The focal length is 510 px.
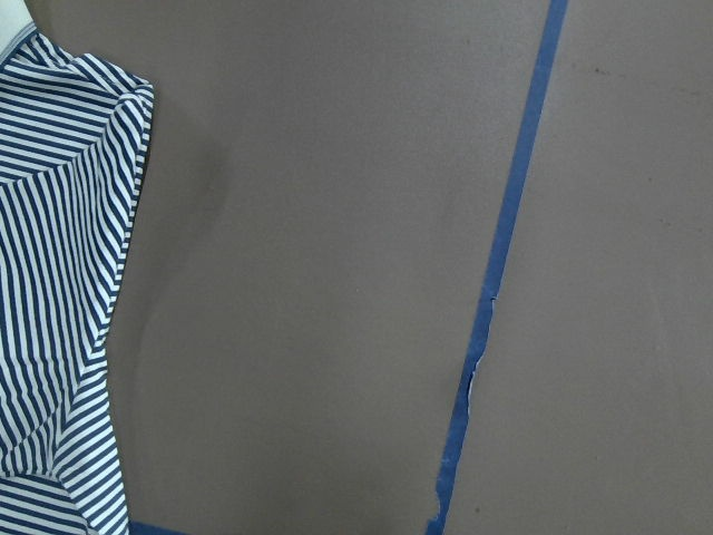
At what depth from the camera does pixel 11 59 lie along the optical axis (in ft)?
0.993

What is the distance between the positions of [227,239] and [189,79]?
100 mm

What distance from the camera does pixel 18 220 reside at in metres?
0.304

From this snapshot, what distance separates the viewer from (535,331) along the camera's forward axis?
0.981ft

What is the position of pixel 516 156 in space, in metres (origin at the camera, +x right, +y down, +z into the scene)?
(0.094, -0.065, 0.305)

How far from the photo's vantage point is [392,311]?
0.300m

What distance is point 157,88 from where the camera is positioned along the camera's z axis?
0.311 meters

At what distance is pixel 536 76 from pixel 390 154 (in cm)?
9.9

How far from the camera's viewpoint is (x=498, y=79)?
0.308 meters

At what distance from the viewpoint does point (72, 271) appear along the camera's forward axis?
11.67 inches

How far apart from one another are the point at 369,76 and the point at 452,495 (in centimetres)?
25.0

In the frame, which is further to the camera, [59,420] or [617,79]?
[617,79]

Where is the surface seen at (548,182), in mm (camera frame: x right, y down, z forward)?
(112, -49, 304)

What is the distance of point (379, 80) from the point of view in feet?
1.013

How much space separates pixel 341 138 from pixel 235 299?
114mm

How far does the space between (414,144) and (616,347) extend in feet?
0.546

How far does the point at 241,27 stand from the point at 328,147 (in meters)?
0.091

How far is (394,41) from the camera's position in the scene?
310mm

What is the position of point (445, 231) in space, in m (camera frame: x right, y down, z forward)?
(0.051, -0.020, 0.303)
